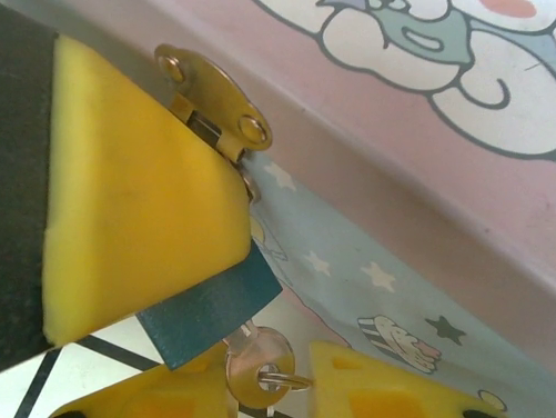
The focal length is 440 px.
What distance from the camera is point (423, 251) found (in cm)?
6.2

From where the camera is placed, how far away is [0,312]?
0.121ft

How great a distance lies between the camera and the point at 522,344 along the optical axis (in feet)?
0.203

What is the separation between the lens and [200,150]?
0.210 feet

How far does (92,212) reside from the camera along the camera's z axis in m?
0.044

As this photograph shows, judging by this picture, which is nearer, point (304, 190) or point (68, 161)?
point (68, 161)

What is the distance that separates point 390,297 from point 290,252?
2.5cm

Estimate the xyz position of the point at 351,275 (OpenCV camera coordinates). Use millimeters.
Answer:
(14, 13, 85)

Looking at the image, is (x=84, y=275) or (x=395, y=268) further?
(x=395, y=268)

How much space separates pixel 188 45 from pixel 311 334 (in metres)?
0.099

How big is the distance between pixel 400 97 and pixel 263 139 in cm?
2.1

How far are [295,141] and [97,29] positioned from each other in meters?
0.045

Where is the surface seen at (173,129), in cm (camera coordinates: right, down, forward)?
(-1.4, -1.1, 5.8)

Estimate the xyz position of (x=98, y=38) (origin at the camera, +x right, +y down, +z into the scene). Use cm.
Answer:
(-3.4, -3.2, 8.0)

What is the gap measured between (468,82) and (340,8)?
21mm

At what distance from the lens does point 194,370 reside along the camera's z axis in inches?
3.04

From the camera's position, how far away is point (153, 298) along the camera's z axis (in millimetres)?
52

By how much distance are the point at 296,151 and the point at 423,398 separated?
1.67 inches

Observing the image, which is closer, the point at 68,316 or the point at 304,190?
the point at 68,316

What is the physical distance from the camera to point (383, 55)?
0.061 metres

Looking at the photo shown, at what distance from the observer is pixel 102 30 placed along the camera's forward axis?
77 mm
